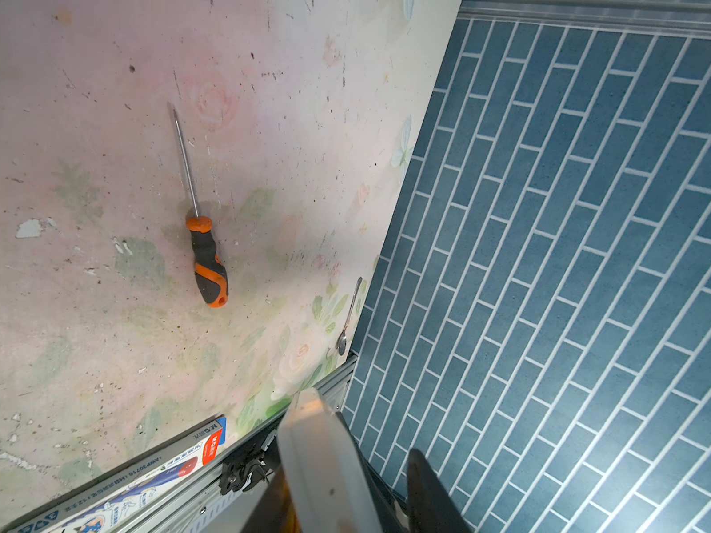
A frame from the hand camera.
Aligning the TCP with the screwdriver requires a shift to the left.
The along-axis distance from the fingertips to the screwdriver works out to 18.1 cm.
